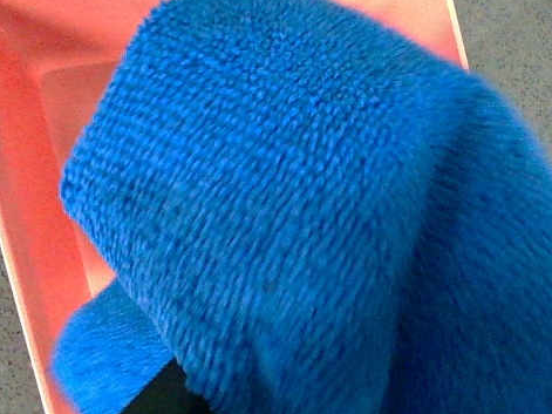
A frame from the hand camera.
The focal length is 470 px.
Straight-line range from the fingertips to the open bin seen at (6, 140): 0.203 m.
